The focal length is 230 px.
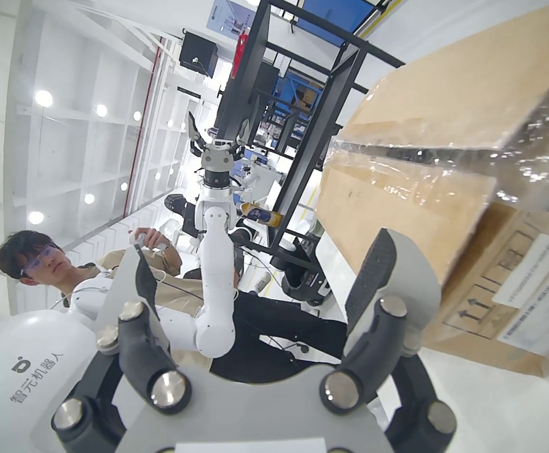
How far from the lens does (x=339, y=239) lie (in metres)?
0.312

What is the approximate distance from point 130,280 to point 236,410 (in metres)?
0.063

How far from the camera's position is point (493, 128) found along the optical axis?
0.136 m

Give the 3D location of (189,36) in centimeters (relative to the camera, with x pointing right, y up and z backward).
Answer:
(-132.8, 294.4, -330.3)

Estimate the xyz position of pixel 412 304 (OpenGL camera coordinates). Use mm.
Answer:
(44, -25, -76)

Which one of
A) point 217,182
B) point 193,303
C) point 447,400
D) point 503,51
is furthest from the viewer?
point 193,303

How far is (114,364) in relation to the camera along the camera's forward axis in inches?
2.76

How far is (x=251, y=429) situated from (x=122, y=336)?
45 mm

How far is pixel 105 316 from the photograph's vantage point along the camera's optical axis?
0.264 feet

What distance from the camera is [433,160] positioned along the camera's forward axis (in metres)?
0.185

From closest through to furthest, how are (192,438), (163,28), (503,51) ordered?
(192,438) → (503,51) → (163,28)

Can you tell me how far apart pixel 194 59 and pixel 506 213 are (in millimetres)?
4515

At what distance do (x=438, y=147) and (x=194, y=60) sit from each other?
4439 millimetres

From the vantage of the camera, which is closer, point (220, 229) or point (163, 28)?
point (220, 229)

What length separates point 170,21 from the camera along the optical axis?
10.323 feet

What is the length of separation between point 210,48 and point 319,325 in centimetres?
414.8

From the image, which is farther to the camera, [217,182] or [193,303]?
[193,303]

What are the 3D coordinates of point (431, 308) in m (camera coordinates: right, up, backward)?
(0.051, -0.027, -0.076)

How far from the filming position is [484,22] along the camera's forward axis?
1036mm

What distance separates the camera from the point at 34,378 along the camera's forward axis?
26.6 centimetres

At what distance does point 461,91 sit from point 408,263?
0.620ft

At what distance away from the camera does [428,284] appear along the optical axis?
77 millimetres

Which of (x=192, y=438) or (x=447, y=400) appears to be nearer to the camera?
(x=192, y=438)
